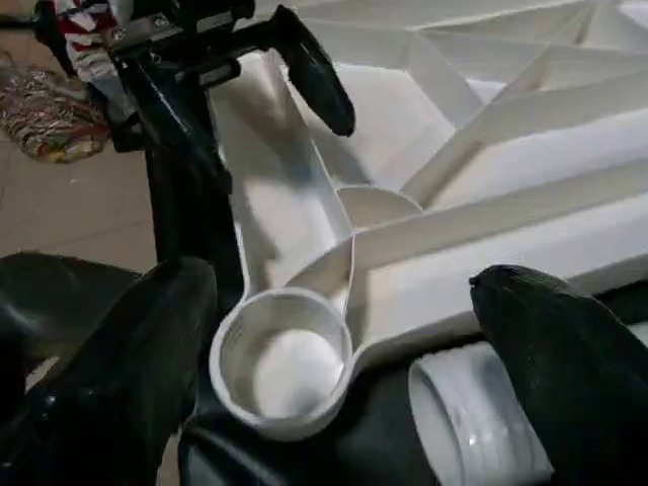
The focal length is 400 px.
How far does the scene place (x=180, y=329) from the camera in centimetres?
7.6

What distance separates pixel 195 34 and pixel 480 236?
0.174 metres

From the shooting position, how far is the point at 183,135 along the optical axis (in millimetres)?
175

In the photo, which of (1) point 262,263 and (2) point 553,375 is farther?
(1) point 262,263

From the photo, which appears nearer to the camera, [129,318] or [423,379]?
[129,318]

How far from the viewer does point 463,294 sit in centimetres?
18.1

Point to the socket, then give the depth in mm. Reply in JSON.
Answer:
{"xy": [282, 359], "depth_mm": 163}

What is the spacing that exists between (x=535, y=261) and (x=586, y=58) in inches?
7.98

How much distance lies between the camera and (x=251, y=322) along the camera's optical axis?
0.164m

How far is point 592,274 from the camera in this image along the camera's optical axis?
17.8 cm

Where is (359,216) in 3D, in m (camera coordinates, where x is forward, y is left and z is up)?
(0.198, -0.018, 0.014)

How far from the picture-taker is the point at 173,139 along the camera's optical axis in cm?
17.7

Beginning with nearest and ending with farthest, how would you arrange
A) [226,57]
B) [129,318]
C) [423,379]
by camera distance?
[129,318] → [423,379] → [226,57]

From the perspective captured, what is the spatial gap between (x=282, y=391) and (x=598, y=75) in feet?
1.070

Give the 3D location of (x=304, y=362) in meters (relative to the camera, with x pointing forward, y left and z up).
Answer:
(0.162, 0.008, -0.048)

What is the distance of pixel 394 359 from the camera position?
17.1 cm

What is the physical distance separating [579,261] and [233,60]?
0.685 ft

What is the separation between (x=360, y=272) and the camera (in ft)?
0.623
